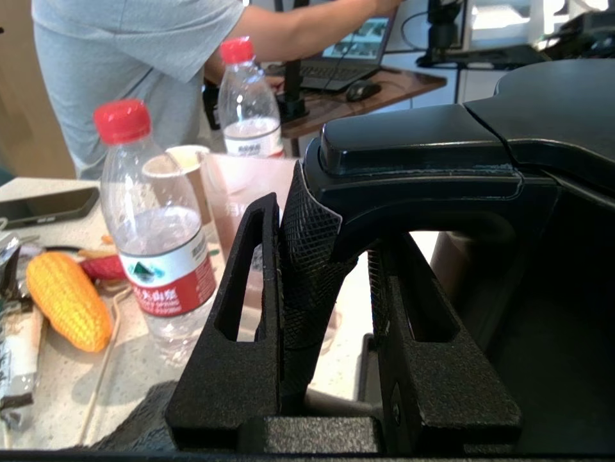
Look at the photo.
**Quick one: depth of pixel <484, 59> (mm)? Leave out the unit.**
1224

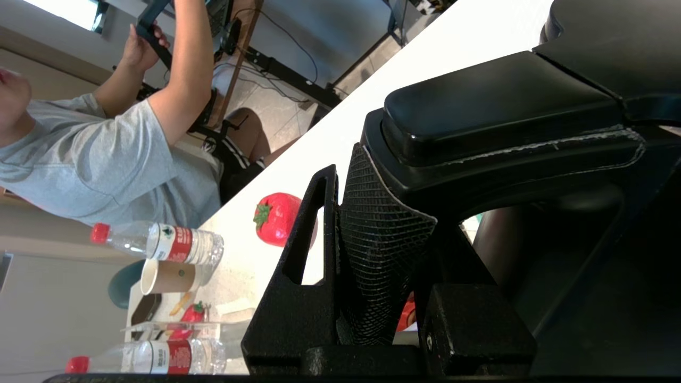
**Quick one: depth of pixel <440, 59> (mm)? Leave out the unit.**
384

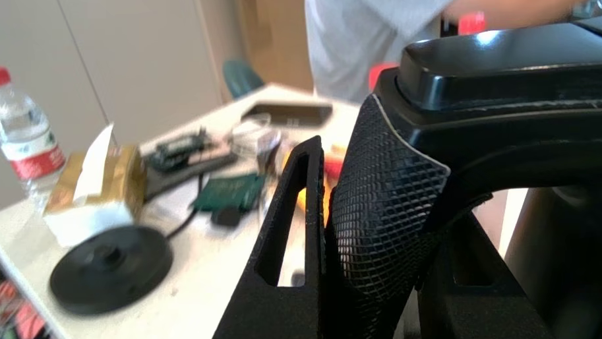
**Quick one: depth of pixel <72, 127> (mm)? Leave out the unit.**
1702

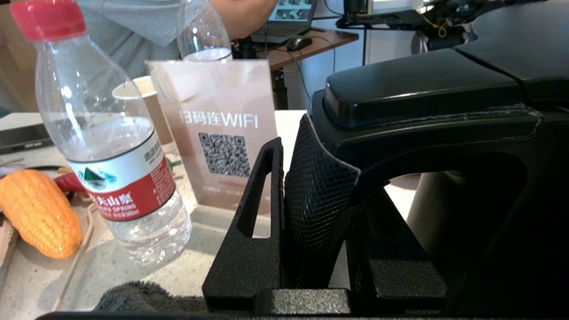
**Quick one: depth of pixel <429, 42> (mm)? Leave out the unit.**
1139

